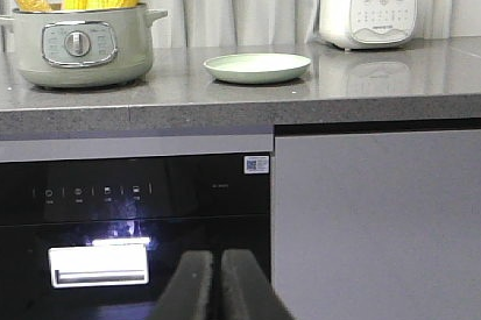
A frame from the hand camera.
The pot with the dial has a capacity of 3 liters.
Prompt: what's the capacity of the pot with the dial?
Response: Its capacity is 3 liters.

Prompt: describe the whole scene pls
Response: A kitchen counter with a dark speckled top, holding a few items including a pot with a dial, a shallow dish and a white appliance. Below it are a glossy black panel with a row of icons and a plain grey panel. Dark gripper fingers poke in at the bottom of the frame.

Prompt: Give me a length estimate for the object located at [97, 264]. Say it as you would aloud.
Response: Sixteen centimetres

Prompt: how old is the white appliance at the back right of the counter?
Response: Can't tell from the photo.

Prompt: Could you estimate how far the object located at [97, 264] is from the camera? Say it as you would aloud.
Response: Ninety-eight centimetres

